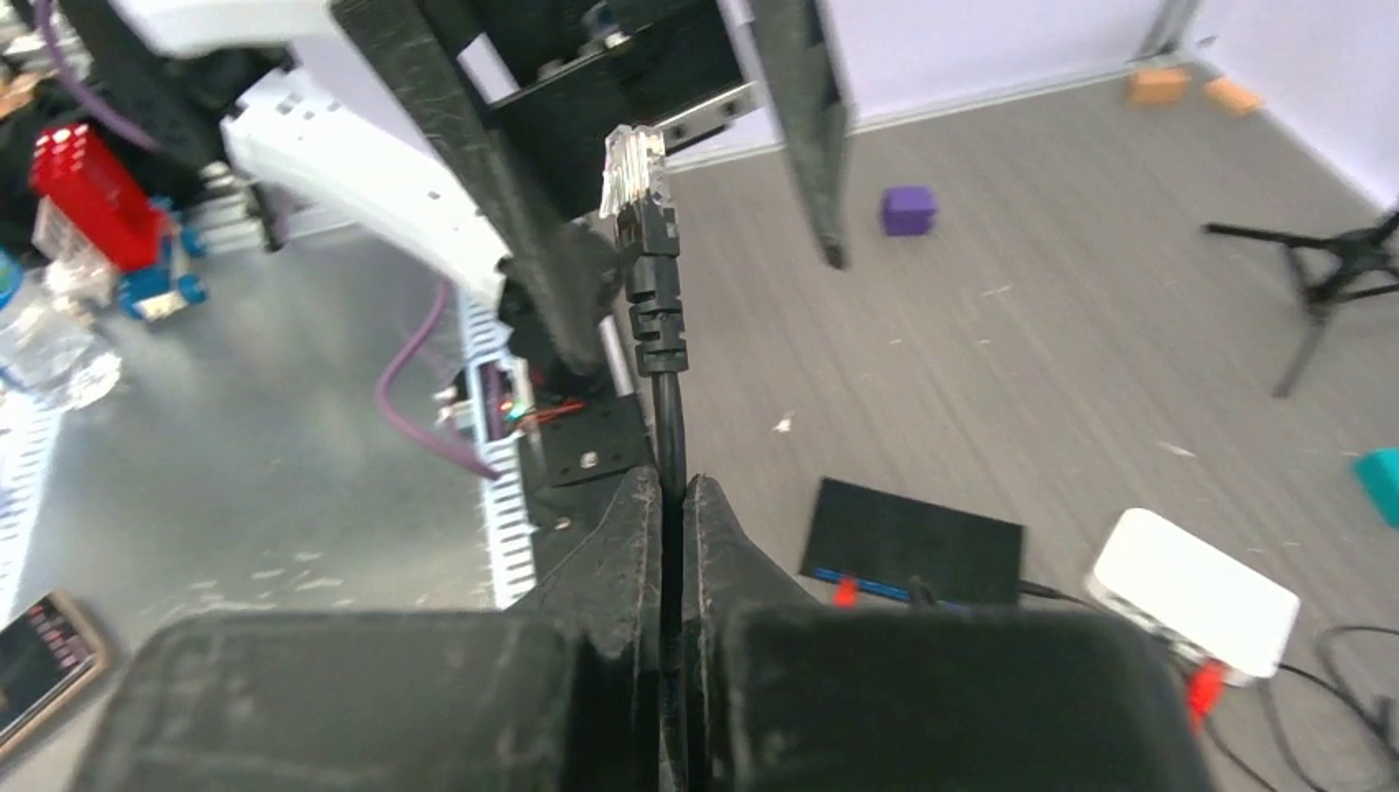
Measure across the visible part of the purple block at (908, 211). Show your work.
Actual span: about 4.6 cm
Edges: (881, 211), (934, 211)
Span in the image = 934 - 881 = 53 px
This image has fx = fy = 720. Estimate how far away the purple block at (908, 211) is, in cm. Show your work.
Distance from the camera = focal length * actual span / span in the image = 720 * 4.6 / 53 = 62.5 cm
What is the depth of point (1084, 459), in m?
0.527
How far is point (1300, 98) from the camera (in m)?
0.723
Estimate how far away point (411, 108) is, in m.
0.199
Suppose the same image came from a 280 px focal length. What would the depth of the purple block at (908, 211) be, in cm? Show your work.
Distance from the camera = focal length * actual span / span in the image = 280 * 4.6 / 53 = 24.3 cm
